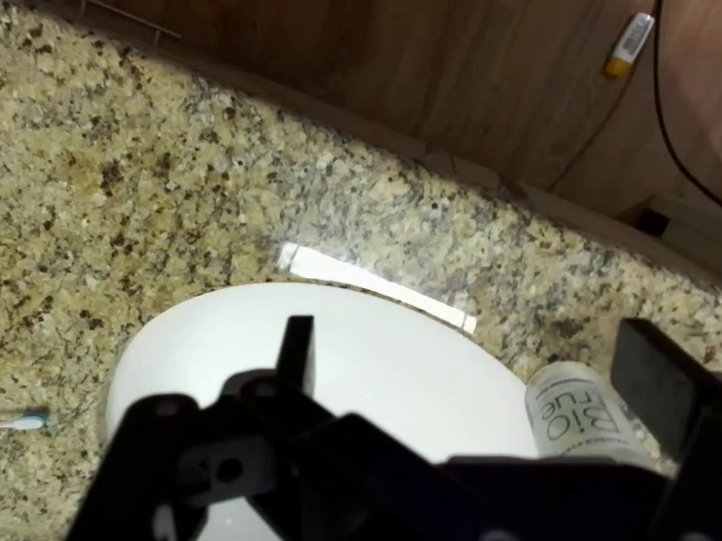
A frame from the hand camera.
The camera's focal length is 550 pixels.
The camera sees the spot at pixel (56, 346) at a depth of 46 cm.
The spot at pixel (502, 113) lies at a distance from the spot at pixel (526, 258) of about 88 cm.
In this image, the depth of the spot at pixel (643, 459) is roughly 29 cm.
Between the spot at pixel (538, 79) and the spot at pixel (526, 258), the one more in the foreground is the spot at pixel (526, 258).
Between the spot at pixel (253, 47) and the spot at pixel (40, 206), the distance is 88 cm.
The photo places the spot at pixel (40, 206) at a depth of 43 cm.
